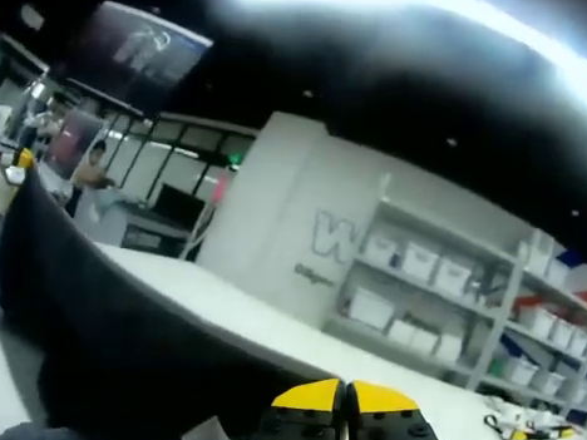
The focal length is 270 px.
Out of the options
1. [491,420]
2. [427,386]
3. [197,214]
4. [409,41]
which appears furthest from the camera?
[197,214]

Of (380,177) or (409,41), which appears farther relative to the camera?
(380,177)

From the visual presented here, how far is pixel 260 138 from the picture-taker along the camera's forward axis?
3236mm

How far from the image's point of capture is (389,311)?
7.200 ft

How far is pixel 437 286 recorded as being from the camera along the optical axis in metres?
1.920

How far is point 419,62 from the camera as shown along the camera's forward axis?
1727mm

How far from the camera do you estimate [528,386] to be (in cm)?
144.5

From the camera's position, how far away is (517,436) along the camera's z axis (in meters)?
0.312

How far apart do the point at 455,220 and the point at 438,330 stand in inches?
49.95

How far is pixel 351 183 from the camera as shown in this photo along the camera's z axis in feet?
9.847

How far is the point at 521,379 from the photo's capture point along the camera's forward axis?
4.939ft

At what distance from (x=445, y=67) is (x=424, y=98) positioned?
17.68 inches

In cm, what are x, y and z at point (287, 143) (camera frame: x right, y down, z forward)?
(-8.8, -92.5, 312.7)

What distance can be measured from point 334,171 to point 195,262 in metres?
1.966

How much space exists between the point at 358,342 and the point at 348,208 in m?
1.466

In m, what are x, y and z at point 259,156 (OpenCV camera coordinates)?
(-0.432, -0.781, 3.167)

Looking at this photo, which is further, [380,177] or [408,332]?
[380,177]

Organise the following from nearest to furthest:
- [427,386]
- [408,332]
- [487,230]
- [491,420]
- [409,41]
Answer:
[491,420], [427,386], [409,41], [408,332], [487,230]

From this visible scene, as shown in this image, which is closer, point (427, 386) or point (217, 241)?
point (427, 386)

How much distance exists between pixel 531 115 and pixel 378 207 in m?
1.678

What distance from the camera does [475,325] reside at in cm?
221.6

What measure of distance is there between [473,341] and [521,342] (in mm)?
711

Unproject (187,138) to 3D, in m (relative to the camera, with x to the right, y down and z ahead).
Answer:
(-1.996, -1.547, 4.518)
